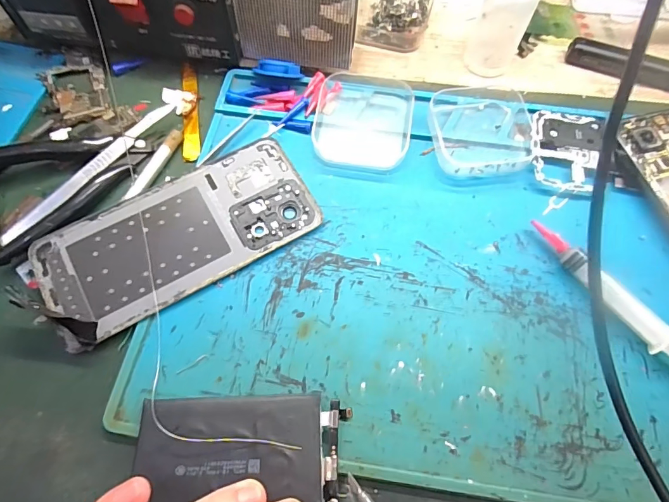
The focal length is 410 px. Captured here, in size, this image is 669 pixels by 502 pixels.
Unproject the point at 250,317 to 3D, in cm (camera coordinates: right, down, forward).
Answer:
(-4.7, 3.7, 22.6)

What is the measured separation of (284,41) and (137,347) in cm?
22.0

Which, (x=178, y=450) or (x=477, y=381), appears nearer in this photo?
(x=178, y=450)

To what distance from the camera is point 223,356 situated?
0.712ft

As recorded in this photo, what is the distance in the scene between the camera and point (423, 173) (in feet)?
0.87

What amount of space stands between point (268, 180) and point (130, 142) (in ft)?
0.32

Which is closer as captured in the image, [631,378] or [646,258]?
[631,378]

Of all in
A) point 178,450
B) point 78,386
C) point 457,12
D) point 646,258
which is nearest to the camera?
point 178,450

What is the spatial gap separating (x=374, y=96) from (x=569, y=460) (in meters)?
0.25

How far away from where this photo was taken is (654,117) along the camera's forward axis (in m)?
0.27

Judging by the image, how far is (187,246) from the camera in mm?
238

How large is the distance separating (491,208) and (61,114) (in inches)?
11.68

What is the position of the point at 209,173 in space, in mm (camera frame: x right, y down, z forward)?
(-78, -49, 254)

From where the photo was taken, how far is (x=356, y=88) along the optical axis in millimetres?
292

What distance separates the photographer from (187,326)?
0.22 meters

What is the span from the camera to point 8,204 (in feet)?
0.83

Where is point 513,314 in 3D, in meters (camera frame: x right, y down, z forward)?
(0.101, 0.036, 0.228)

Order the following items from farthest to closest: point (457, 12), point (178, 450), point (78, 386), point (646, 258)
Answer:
point (457, 12)
point (646, 258)
point (78, 386)
point (178, 450)

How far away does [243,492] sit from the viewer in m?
0.17

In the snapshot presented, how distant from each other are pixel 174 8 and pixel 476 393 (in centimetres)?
28.8

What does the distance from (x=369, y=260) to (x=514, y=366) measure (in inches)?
3.82

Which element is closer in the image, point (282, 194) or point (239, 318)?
point (239, 318)

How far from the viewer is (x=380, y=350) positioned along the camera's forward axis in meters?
0.22
